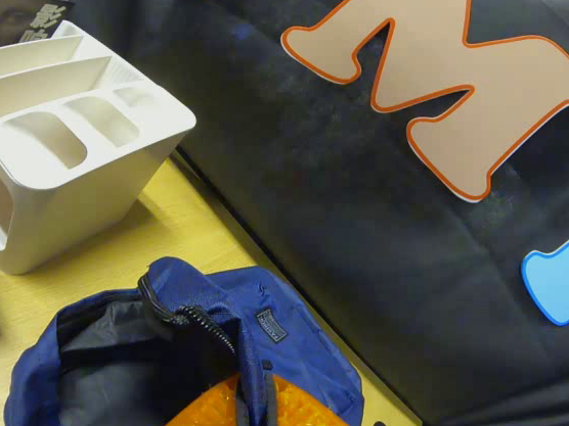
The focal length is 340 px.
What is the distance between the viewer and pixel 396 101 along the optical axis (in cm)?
36.0

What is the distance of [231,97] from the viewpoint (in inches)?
18.51

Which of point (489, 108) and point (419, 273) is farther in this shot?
point (419, 273)

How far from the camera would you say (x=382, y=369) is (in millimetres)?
494

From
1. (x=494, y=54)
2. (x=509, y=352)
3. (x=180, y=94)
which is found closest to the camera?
(x=494, y=54)

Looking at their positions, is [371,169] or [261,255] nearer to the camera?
[371,169]

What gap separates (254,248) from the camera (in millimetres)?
546

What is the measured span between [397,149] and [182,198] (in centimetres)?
34.3

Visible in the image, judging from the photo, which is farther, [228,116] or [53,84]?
[228,116]

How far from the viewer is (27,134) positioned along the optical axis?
0.213 metres

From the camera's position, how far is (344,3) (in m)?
0.332

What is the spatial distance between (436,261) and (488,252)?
7.4cm

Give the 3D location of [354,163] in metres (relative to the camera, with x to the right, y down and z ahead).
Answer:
(0.092, -0.073, 0.416)

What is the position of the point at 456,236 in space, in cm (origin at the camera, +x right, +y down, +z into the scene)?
(22.3, 3.0, 38.1)

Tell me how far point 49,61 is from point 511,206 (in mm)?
651

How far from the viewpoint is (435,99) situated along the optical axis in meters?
0.336

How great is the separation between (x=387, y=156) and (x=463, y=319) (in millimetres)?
283

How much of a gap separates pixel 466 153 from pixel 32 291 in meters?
0.489

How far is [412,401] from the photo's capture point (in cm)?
48.3

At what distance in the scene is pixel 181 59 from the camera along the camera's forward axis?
0.492 meters

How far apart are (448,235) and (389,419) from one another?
0.373 meters

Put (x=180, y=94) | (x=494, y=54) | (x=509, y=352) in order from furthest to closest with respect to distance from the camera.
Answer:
1. (x=180, y=94)
2. (x=509, y=352)
3. (x=494, y=54)

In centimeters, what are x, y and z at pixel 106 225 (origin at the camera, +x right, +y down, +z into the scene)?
(-21.4, 1.4, 35.5)
